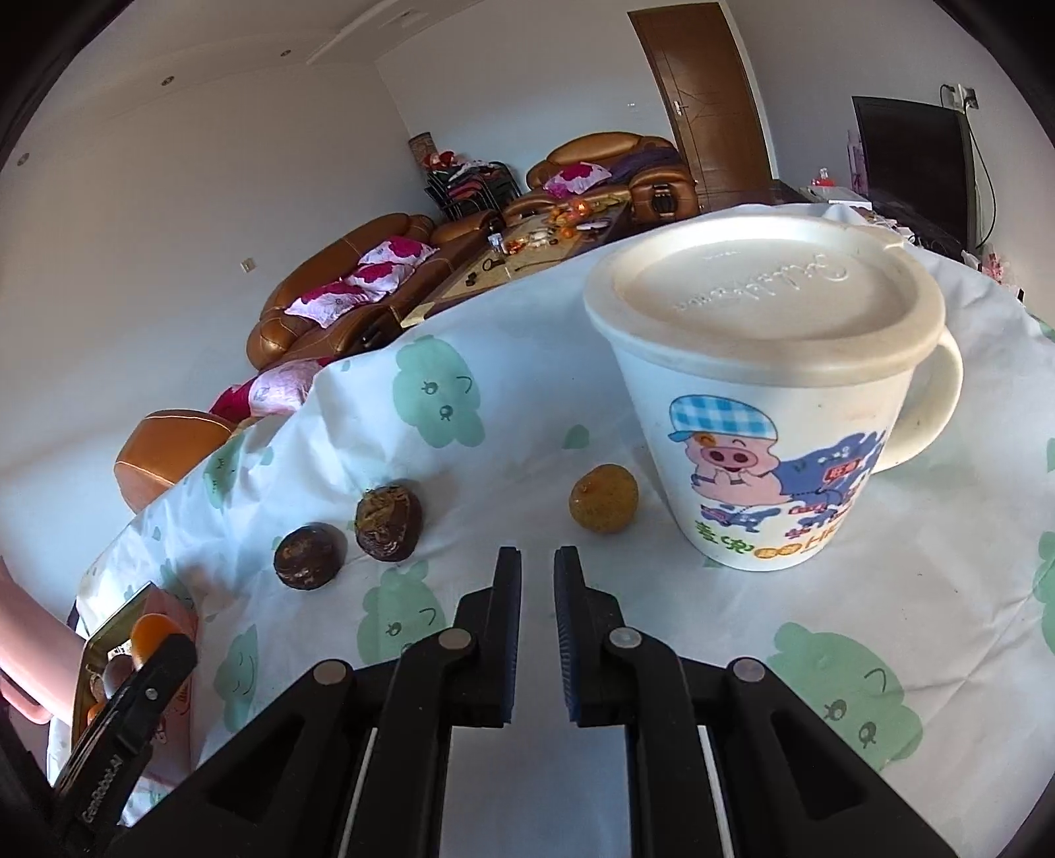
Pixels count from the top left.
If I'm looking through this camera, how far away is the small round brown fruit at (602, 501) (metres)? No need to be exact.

0.15 metres

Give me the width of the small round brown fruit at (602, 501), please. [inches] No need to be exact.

1 inch

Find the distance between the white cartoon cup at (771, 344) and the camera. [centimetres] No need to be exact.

6 centimetres

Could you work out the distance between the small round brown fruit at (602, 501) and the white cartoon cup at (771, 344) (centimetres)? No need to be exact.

10 centimetres

